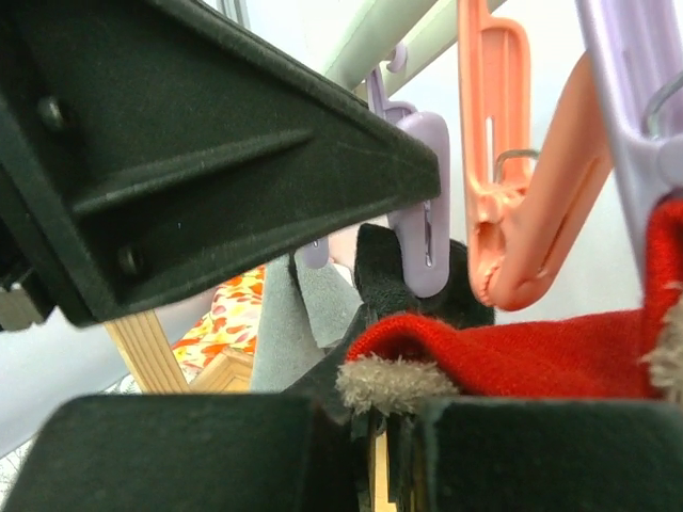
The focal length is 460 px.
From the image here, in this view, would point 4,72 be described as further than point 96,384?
No

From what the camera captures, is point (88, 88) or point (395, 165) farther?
point (395, 165)

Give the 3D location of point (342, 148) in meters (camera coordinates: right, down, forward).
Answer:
(0.000, -0.024, 0.106)

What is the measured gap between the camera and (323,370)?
9.3 cm

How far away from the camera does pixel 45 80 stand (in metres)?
0.086

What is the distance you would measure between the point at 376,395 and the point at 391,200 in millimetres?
52

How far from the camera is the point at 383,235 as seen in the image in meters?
0.146

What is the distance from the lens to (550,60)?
0.434 meters

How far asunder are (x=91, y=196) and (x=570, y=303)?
57.3cm

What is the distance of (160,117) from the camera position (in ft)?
0.308

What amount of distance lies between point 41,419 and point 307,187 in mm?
768

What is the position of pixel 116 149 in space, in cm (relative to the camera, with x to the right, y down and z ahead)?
(-4.3, -2.1, 9.4)

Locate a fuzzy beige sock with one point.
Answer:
(558,357)

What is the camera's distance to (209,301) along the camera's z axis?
85.6 centimetres

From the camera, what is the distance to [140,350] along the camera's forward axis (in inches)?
19.93

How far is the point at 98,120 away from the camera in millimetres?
91

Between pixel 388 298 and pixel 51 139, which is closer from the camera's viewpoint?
pixel 51 139
